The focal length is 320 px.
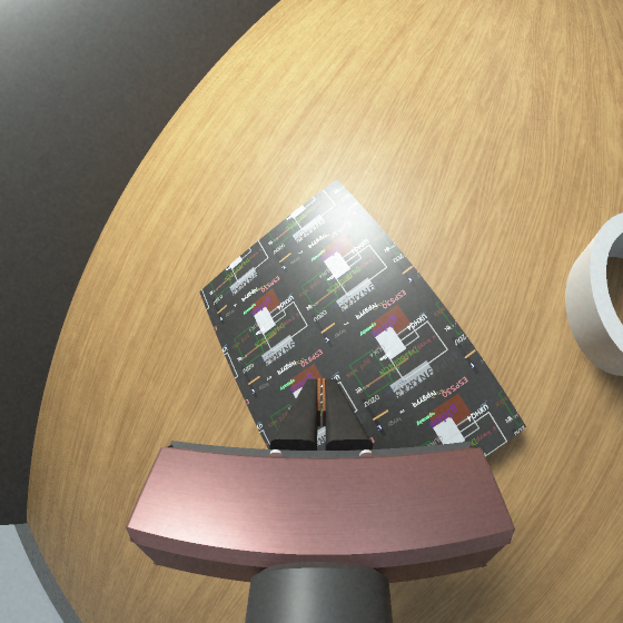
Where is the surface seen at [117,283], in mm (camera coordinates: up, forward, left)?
(39, 386, 267)

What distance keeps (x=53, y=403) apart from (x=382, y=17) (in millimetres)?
810

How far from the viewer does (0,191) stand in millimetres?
277

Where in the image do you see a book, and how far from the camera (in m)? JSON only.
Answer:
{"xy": [353, 333], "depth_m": 0.216}

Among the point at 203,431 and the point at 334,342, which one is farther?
the point at 203,431

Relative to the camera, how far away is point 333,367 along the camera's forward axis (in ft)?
0.709

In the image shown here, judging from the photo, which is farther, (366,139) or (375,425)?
(366,139)

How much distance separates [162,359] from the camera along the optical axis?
311 millimetres

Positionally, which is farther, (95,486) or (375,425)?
(95,486)

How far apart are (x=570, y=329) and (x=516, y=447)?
0.287 ft

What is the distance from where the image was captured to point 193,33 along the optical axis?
391 mm

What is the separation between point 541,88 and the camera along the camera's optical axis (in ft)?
0.682

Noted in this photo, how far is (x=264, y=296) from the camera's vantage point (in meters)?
0.254

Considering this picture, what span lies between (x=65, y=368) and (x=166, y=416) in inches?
11.14

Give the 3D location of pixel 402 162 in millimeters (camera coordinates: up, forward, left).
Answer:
(129, 252, -79)

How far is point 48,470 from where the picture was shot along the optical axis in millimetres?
394

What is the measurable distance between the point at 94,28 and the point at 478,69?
1.730 ft

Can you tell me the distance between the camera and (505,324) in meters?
0.190
